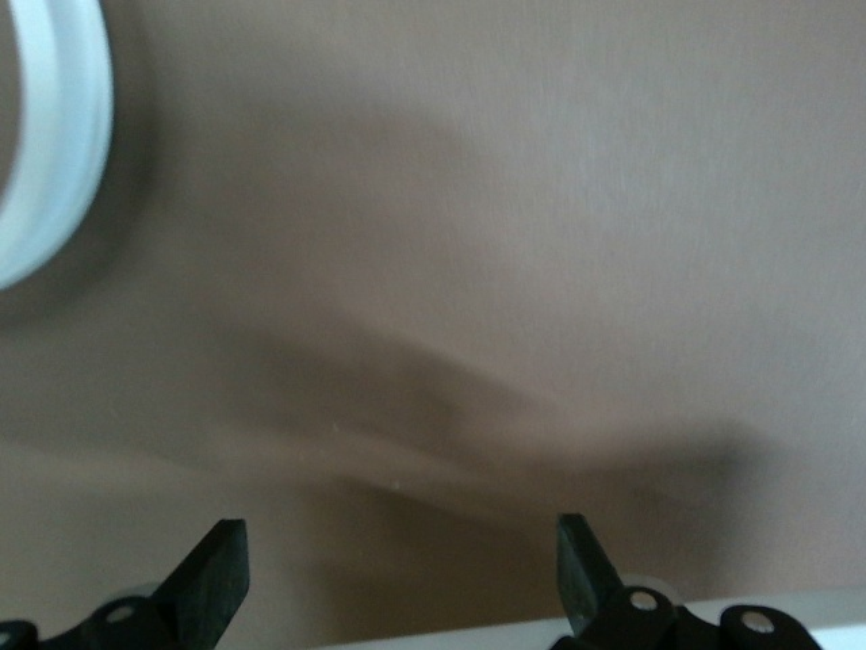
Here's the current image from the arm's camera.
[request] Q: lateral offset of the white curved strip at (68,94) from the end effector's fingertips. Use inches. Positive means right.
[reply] -3.3
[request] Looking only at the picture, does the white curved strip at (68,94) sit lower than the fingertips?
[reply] no
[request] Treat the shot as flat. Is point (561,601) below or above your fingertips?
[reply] below
